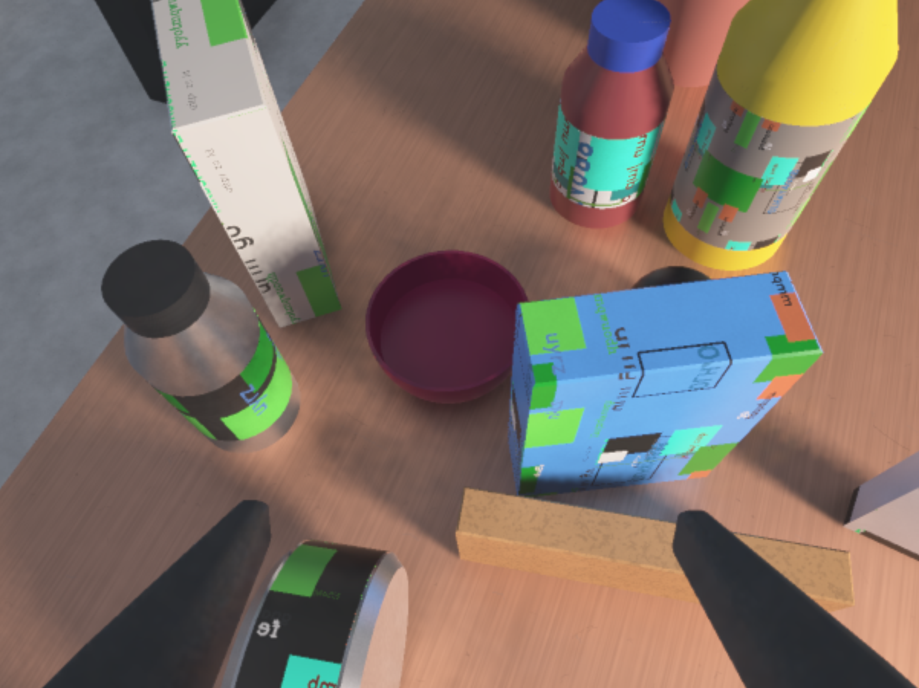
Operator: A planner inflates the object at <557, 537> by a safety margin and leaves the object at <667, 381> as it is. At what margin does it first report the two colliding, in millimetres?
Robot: 11 mm
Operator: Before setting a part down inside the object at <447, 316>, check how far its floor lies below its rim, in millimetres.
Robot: 17 mm
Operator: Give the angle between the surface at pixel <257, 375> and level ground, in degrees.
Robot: 90°
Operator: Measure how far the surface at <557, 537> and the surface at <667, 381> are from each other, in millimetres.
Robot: 67 mm
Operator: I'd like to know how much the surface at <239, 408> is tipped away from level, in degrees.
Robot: 90°
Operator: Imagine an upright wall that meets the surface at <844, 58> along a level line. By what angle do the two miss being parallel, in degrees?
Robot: 28°
